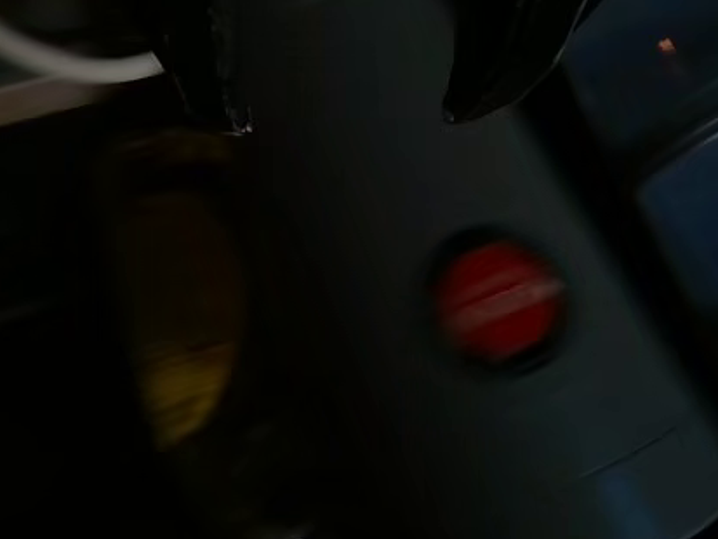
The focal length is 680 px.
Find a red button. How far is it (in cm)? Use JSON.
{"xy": [496, 301], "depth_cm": 21.2}
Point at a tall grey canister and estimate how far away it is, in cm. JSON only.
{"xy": [425, 308], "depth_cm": 21.5}
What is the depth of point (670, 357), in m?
0.23
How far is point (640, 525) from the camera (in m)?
0.20
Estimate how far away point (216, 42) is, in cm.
8.9
